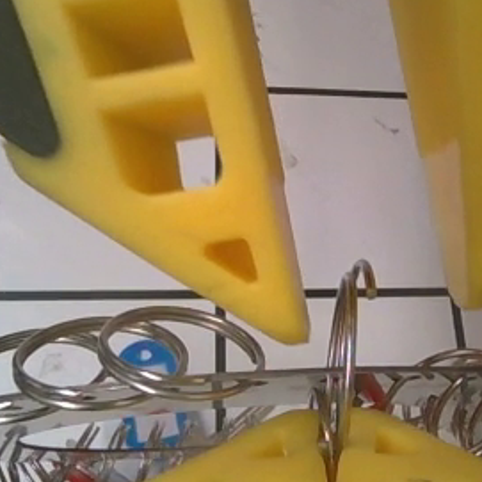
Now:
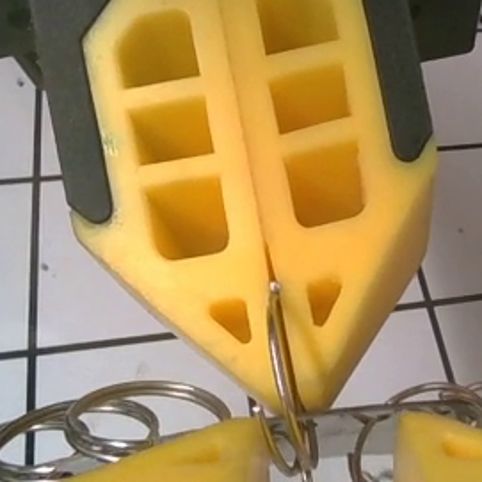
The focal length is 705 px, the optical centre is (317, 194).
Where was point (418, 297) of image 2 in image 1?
[444, 282]
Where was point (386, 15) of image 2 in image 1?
moved
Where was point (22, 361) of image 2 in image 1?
out of view
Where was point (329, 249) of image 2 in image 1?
moved
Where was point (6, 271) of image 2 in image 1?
out of view
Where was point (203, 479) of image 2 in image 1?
on the gripper
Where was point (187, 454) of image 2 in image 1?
on the gripper
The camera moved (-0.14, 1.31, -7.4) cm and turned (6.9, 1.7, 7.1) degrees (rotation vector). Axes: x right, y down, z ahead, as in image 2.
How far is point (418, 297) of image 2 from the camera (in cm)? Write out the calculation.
Match in image 1: (444, 282)
Lens distortion: small
With the camera's turn undone = (444, 282) rotated by (-6.9, -1.7, -7.1) degrees = (440, 354)
Parallax in y = 354 − 297 = 57 px
Pixels from centre = 354 − 194 = 160 px
Depth = (focal length × move down − pixels from centre × move ahead) / parallax = (705 × 1.31 − 160 × (-7.4)) / 57 = (923.55 − (-1184)) / 57 = 2107.55 / 57 = 37.0 cm
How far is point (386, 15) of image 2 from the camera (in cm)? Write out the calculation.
Match in image 1: it moved, so can't triangulate
Estimated depth ≈ 9.7 cm
